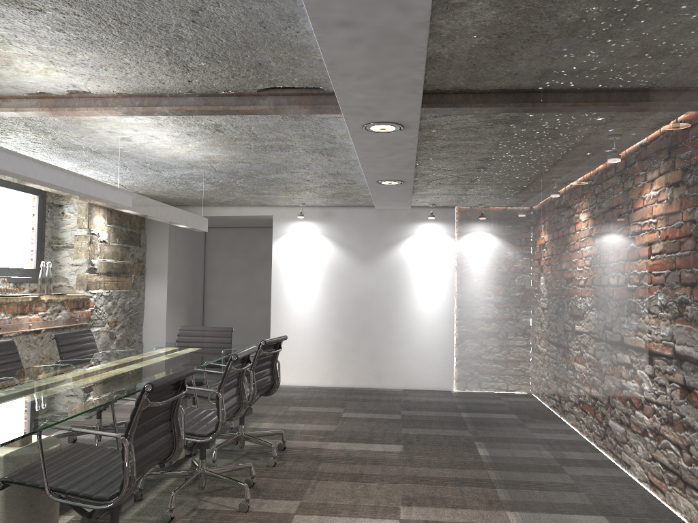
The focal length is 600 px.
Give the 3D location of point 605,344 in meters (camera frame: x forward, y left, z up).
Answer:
(1.79, -0.76, -0.25)

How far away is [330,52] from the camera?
2.10 metres

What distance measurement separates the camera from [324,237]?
723cm

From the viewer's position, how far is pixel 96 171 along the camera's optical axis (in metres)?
5.20

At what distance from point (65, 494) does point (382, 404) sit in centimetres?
420

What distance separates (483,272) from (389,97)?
226cm

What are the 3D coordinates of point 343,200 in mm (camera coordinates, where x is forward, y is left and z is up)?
(6735, 65, 680)

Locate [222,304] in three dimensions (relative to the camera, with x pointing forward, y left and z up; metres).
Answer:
(8.70, 1.82, -0.61)

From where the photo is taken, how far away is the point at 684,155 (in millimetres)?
1307

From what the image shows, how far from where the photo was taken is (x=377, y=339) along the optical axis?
712cm

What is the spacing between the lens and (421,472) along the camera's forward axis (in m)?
3.92

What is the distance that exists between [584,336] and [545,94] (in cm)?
114

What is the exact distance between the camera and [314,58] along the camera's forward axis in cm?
252

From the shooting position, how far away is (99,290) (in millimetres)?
6287

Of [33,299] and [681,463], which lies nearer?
[681,463]

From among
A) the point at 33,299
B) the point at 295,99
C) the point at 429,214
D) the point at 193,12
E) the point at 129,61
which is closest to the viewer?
the point at 193,12

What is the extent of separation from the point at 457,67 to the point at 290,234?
484 cm

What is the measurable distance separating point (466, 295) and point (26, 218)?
422cm

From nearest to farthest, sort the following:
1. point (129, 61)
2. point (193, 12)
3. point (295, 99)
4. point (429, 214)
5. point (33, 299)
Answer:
point (193, 12), point (129, 61), point (295, 99), point (33, 299), point (429, 214)

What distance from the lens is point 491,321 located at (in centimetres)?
409

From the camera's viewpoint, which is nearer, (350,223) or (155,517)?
(155,517)

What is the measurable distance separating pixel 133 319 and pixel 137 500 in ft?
13.3

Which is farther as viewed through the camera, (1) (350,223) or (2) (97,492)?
(1) (350,223)
